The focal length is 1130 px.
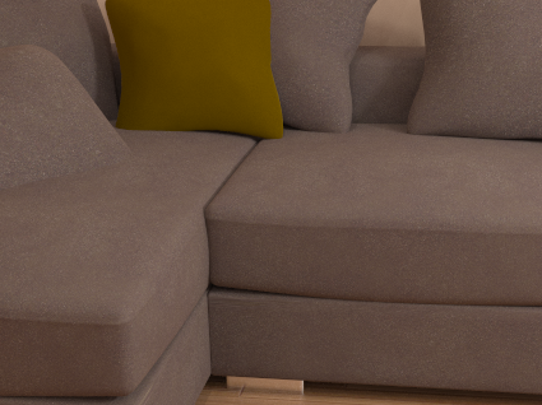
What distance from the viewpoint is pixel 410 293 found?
296cm

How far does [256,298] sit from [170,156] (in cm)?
58

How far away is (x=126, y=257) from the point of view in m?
2.67

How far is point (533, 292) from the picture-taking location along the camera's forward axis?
290 centimetres

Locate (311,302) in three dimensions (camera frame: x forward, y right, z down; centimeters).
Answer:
(304, 11, 27)

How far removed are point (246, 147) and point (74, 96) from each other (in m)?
0.58

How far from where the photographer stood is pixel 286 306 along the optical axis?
120 inches

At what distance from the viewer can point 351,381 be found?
10.1 ft

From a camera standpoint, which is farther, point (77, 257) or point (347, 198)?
point (347, 198)

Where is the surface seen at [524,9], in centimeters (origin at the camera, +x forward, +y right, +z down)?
(347, 78, -60)

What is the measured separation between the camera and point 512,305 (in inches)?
116

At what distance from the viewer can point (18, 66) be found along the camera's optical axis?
3.30m

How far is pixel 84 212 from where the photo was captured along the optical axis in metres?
2.90

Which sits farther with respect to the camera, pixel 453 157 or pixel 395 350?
pixel 453 157

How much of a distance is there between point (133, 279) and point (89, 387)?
0.26 metres

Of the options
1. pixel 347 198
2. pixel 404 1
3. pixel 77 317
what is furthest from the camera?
pixel 404 1

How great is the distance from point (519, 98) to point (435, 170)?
49 cm

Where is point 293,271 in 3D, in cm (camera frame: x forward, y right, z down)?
(300, 6, 18)

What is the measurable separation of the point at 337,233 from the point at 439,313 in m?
0.35

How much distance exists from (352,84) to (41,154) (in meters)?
1.17

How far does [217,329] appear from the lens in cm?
311

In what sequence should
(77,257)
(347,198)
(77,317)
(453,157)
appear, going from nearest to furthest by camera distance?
(77,317) → (77,257) → (347,198) → (453,157)
